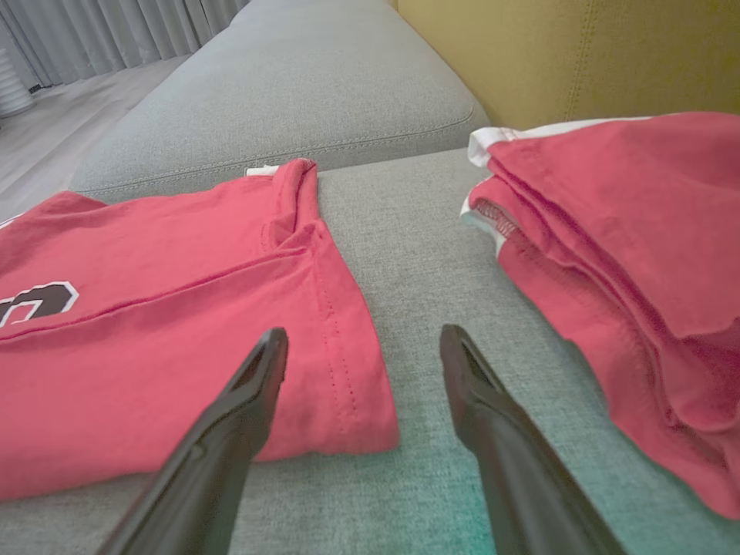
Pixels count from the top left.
Operator: Which one is closer up, the spot at pixel (198, 354) or the spot at pixel (395, 452)? Reply in plain English.
Robot: The spot at pixel (395, 452), by the look of it.
Operator: Estimate the camera's range to the spot at pixel (245, 167). Reply in plain English.
Robot: Around 43.2 centimetres.
Operator: Judging from the image, how far is the spot at pixel (198, 354) from the spot at pixel (32, 80)? Reply in plain English.
Robot: 415.4 centimetres
Operator: please estimate depth for the spot at pixel (426, 439)
Reply in plain English.
Robot: 11.7 centimetres or so.
Operator: In three-dimensional space, how far apart are the spot at pixel (245, 167) and the spot at pixel (5, 317)? Reply in plain English.
Robot: Straight line: 29.8 centimetres.
